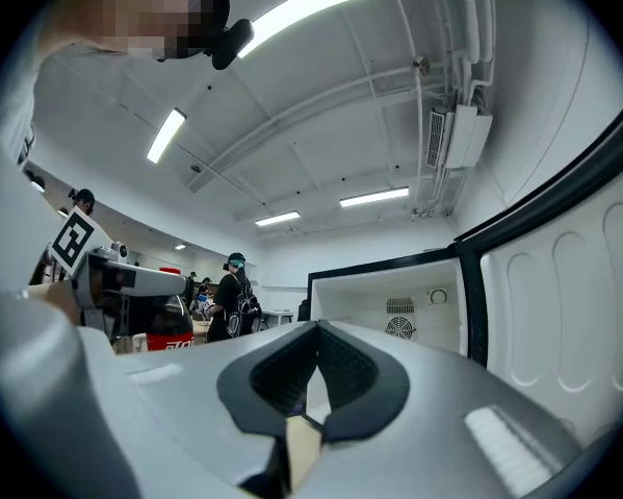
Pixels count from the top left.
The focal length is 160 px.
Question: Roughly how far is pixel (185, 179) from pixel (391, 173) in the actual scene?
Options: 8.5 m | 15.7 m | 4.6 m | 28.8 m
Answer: 4.6 m

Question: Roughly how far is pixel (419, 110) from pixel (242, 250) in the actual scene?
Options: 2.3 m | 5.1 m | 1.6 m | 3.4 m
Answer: 5.1 m

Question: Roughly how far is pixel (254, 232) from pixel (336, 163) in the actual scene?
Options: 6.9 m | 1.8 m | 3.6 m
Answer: 3.6 m

